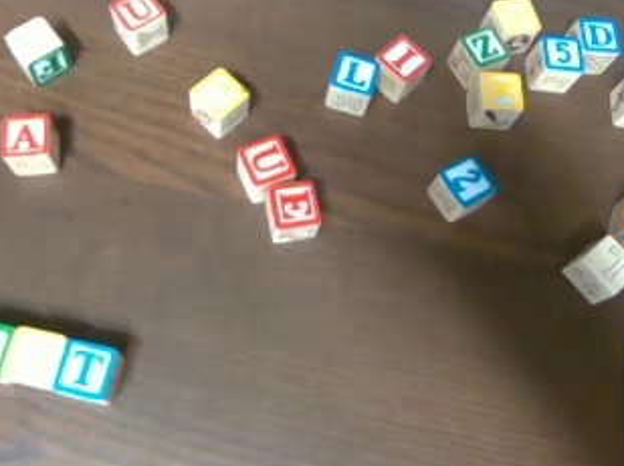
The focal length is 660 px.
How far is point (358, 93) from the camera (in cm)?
45.7
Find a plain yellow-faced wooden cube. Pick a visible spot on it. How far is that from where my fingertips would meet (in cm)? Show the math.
Where the fingertips would meet: at (281, 434), depth ≈ 9.5 cm
Plain yellow-faced wooden cube: at (35, 356), depth ≈ 37.2 cm
Ahead = object depth − fingertip depth = 37.2 − 9.5 = 27.7 cm
Right of the fingertips ≈ -14.0 cm
Down from the fingertips ≈ 5.7 cm
Straight-line distance = √(ahead² + right² + down²) = √(27.7² + (-14.0)² + 5.7²) = 31.6 cm
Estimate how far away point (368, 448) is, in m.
0.397
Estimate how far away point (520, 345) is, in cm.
42.8
